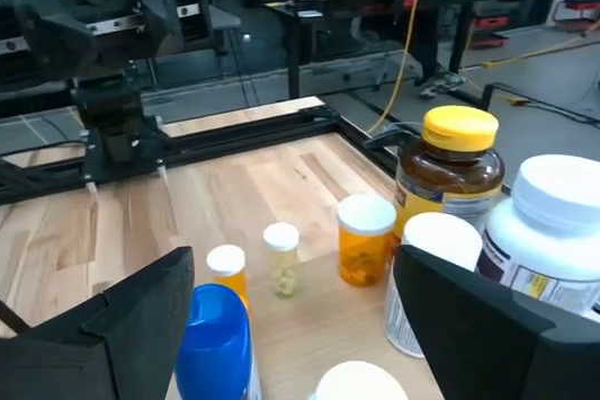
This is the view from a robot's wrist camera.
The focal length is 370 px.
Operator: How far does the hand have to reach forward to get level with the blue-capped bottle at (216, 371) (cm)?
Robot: I'd say 3.4 cm.
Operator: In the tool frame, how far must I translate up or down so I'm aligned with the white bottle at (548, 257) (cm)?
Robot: Go 4.3 cm down.
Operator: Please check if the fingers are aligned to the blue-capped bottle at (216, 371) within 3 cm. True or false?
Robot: False
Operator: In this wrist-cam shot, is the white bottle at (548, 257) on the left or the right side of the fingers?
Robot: Right, judging by the image.
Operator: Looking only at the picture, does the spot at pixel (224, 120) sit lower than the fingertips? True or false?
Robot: False.
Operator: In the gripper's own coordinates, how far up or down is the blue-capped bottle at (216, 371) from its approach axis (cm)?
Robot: It's 7.8 cm down in the gripper's frame.
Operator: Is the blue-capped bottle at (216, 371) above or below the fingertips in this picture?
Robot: The blue-capped bottle at (216, 371) appears below the fingertips in the picture.
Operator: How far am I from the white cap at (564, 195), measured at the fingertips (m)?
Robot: About 0.159 m.
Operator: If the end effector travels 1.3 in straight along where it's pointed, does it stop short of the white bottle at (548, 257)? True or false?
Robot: True
